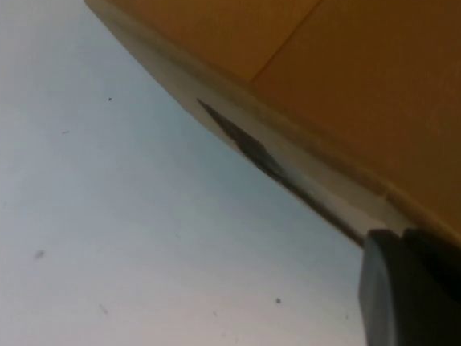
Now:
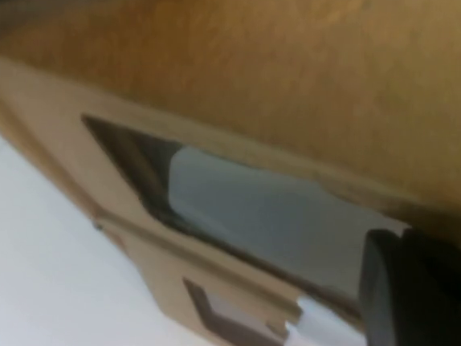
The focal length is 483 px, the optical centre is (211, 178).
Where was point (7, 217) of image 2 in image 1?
out of view
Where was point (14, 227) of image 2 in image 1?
out of view
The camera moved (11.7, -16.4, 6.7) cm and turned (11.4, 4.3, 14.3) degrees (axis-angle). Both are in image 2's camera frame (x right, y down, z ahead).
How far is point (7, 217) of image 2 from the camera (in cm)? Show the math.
Match in image 1: out of view, so can't triangulate
Depth by eye: about 50.5 cm
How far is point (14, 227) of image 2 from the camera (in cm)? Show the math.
Match in image 1: out of view, so can't triangulate
Depth by eye: about 49.4 cm
